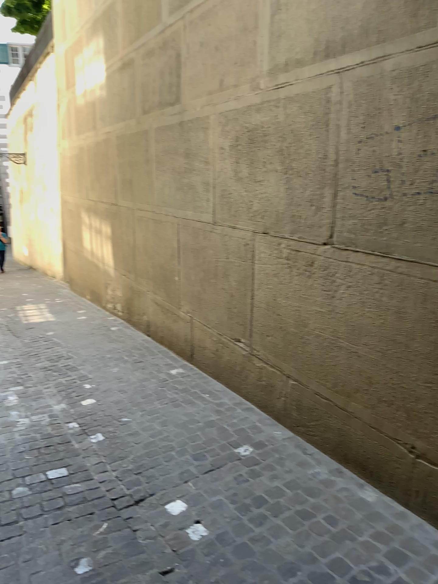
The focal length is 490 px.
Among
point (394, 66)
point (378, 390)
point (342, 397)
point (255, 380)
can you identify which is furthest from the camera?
point (255, 380)

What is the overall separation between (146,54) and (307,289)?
10.9 ft

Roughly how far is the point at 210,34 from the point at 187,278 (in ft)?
6.52

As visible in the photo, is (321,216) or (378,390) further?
(321,216)

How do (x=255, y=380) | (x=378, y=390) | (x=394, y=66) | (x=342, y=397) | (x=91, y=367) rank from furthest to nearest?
(x=91, y=367) > (x=255, y=380) > (x=342, y=397) > (x=378, y=390) > (x=394, y=66)

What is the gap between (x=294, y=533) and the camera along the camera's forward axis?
7.38ft

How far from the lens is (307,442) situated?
3.04 metres

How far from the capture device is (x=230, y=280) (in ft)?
12.2

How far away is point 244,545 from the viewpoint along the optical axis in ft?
7.23

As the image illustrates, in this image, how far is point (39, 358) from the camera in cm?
499

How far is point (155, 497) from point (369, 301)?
1.53 metres

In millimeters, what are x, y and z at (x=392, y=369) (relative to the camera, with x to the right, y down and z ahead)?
(837, 385, 2357)

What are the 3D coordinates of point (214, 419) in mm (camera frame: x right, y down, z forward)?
(-39, 914, 3430)

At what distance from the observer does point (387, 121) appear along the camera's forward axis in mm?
2227

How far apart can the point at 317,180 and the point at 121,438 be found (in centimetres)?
208

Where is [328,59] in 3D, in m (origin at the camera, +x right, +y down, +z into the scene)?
(0.57, -1.20, 2.53)

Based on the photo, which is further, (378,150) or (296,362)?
(296,362)

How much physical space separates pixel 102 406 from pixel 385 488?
7.21 ft

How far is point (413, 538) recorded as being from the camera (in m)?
2.17

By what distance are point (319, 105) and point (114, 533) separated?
242 cm

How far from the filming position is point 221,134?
3.62 m

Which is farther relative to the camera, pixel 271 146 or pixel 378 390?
pixel 271 146

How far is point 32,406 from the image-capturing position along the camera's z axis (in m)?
3.84
